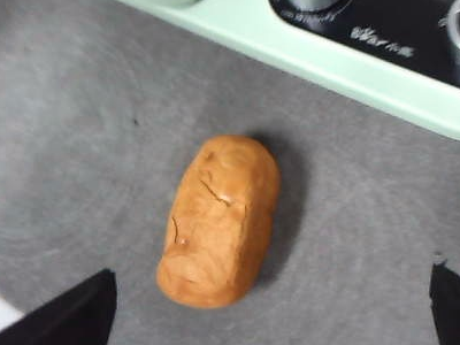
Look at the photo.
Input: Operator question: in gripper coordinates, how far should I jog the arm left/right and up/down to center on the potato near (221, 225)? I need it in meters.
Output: Left 0.03m; down 0.05m
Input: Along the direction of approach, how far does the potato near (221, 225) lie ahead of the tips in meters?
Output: 0.12m
